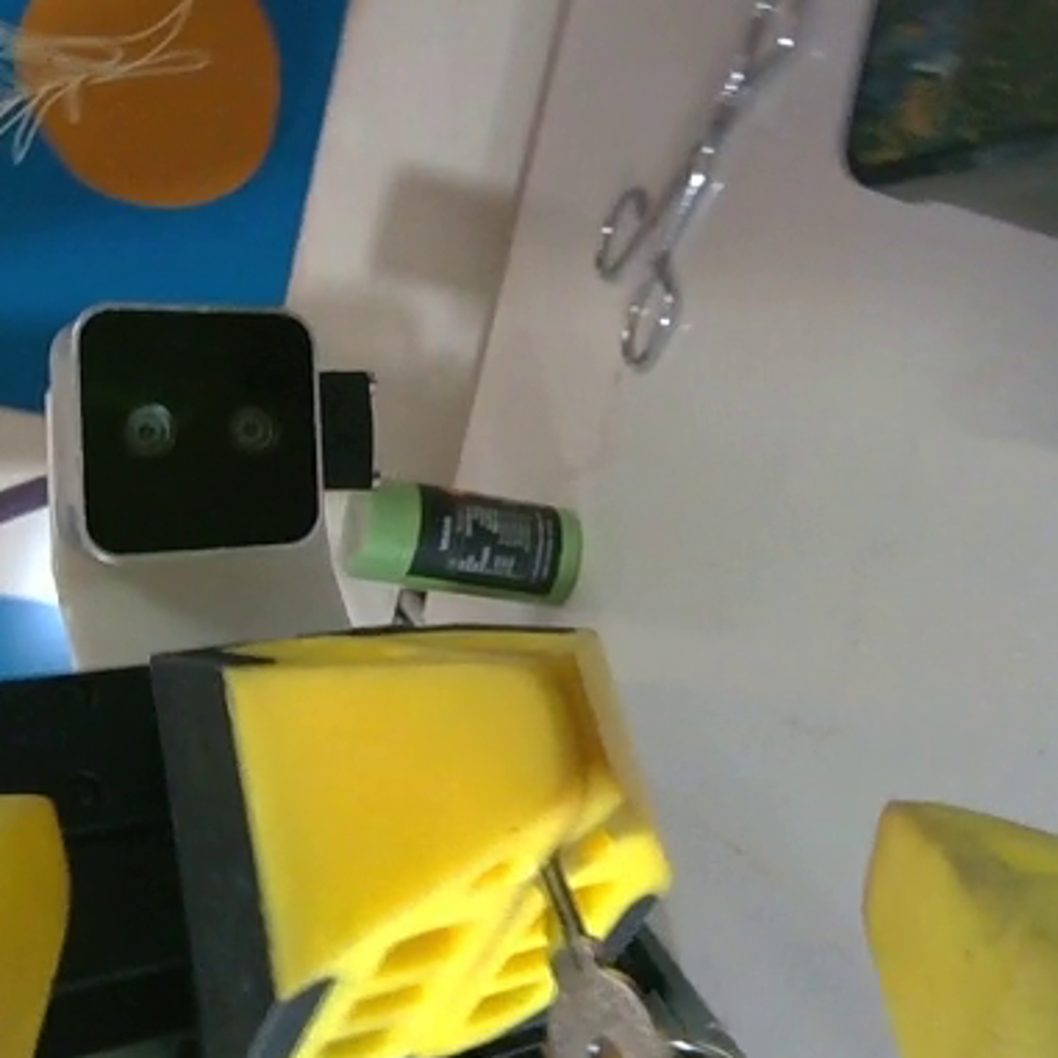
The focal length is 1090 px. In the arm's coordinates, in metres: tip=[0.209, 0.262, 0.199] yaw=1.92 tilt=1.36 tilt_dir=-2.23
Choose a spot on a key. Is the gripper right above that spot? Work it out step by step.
Key: at (587, 1017)
Going straight down, the gripper lands: right of the picture
Gap right in the picture ~ -0.013 m
Gap up in the picture ~ -0.012 m
Picture right, in the arm's axes = (cos(yaw), sin(yaw)) = (cos(1.92), sin(1.92)) = (-0.342, 0.940)
Picture up, in the arm's axes = (-sin(yaw), cos(yaw)) = (-0.940, -0.342)
Move = gap right * picture right + gap up * picture up = -0.013 * (-0.342, 0.940) + (-0.012) * (-0.940, -0.342) = (0.016, -0.008) m
New position = tip + move = (0.209, 0.262) + (0.016, -0.008) = (0.225, 0.254) m
Length of the move = sqrt(0.016**2 + (-0.008)**2) = 0.018 m
Lined up (within 0.02 m)? 0.018 < 0.02, so yes
